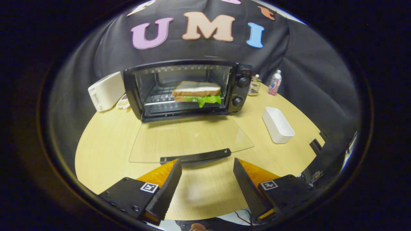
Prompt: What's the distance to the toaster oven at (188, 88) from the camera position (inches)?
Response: About 9.4 in from the camera.

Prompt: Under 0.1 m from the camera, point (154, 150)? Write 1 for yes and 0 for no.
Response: 0

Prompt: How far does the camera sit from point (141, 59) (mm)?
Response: Depth: 462 mm.

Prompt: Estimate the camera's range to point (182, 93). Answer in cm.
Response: Roughly 22.9 cm from the viewpoint.

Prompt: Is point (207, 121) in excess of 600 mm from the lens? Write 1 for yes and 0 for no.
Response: 0

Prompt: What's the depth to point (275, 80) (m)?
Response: Depth: 0.497 m.

